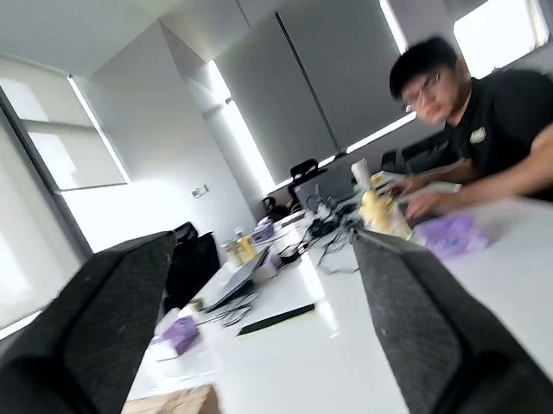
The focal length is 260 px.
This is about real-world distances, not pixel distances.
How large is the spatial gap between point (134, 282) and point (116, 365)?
21 millimetres

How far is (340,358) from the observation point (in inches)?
17.26

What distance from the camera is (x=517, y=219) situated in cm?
55.9

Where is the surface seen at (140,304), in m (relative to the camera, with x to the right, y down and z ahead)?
(-0.039, 0.025, 0.079)

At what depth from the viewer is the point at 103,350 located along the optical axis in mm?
64

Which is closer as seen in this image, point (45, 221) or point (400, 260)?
point (400, 260)

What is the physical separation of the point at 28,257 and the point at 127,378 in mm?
1991

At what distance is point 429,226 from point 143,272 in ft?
2.140

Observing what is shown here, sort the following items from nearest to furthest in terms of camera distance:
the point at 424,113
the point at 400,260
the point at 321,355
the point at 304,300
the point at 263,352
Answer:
the point at 400,260 < the point at 321,355 < the point at 263,352 < the point at 304,300 < the point at 424,113

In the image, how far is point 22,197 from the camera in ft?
5.288

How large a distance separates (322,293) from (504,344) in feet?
2.139

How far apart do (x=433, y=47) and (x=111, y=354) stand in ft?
3.461

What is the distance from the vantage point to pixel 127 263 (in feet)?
0.241

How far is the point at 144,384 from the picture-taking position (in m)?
0.661

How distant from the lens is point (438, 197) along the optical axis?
0.719 m

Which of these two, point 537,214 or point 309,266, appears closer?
point 537,214

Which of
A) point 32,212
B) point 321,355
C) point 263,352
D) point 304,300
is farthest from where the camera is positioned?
point 32,212

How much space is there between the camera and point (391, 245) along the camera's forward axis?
7.7cm

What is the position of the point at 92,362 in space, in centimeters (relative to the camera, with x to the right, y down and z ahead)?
(-4.1, 3.3, 6.0)

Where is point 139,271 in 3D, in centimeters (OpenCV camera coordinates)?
(-3.9, 1.5, 7.9)

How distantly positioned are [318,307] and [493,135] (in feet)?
2.296

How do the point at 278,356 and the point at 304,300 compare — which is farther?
the point at 304,300

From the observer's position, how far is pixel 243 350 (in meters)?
0.604
